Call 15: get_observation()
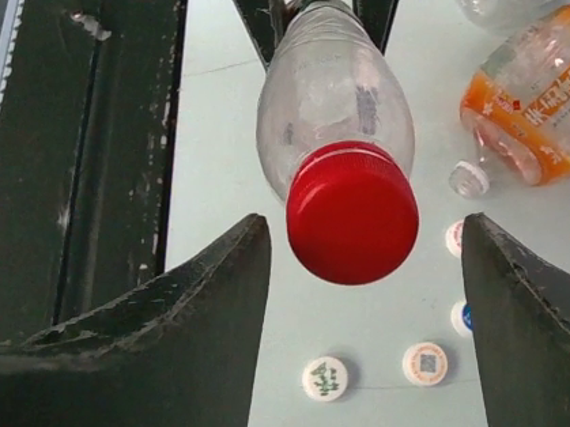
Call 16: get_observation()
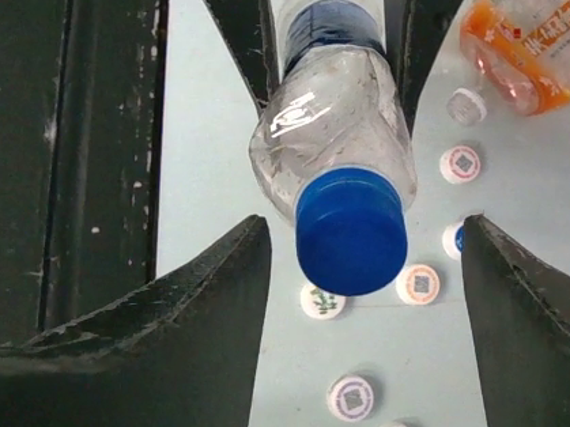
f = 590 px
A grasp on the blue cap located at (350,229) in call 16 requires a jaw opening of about 2.8 centimetres.
